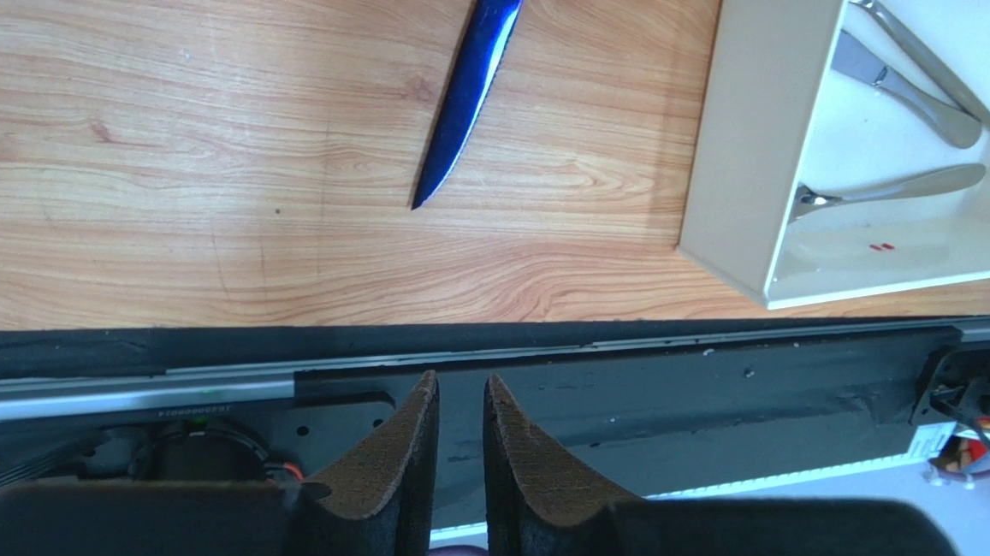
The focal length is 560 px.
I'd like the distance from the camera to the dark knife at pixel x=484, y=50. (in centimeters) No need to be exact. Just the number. 24
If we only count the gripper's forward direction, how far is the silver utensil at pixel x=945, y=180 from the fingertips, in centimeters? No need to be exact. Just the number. 21
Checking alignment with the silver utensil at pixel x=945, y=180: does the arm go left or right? right
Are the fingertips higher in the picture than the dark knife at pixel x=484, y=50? no
